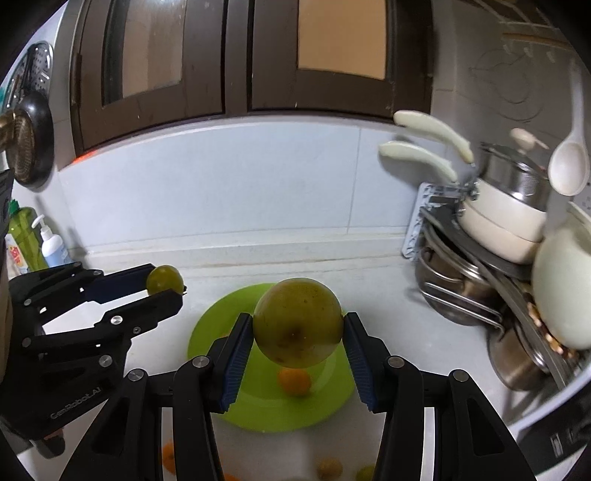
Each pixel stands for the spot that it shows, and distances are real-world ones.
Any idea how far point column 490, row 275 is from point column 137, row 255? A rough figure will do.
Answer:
about 0.58 m
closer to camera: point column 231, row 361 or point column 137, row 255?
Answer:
point column 231, row 361
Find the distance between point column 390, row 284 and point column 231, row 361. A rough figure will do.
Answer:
about 0.36 m
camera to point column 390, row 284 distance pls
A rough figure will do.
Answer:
about 0.38 m
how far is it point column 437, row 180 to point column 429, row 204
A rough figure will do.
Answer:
about 0.07 m
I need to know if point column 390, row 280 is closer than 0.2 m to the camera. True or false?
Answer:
false
